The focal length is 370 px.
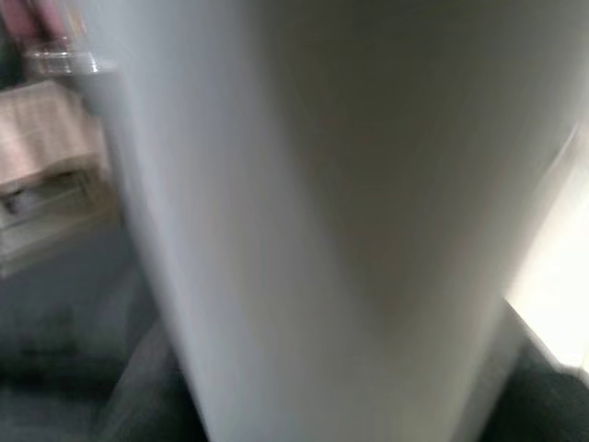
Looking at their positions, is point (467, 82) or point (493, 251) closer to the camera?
point (467, 82)

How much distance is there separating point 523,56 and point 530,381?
0.056 meters

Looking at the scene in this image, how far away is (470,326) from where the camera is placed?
63mm

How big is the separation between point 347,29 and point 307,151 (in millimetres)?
13

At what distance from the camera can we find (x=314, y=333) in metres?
0.050

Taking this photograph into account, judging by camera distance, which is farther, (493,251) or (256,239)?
(493,251)

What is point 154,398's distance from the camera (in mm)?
69

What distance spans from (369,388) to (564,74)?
6.7cm

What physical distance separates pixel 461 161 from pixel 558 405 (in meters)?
0.048

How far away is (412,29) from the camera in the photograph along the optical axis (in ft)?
0.127

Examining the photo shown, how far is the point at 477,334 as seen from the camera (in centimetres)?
6.8

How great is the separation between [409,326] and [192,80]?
0.042 meters

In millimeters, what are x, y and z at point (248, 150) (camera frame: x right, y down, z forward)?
(-5, -8, 44)

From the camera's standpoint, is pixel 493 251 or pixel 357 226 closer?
pixel 357 226

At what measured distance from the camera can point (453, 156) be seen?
45 mm

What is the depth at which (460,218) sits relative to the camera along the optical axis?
0.163 ft

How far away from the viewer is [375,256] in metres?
0.046

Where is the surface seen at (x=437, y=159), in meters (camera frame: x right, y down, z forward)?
(0.017, -0.007, 0.043)

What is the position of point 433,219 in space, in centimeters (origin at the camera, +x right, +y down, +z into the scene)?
(1.8, 0.1, 4.7)

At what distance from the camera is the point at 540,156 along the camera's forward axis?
75 mm
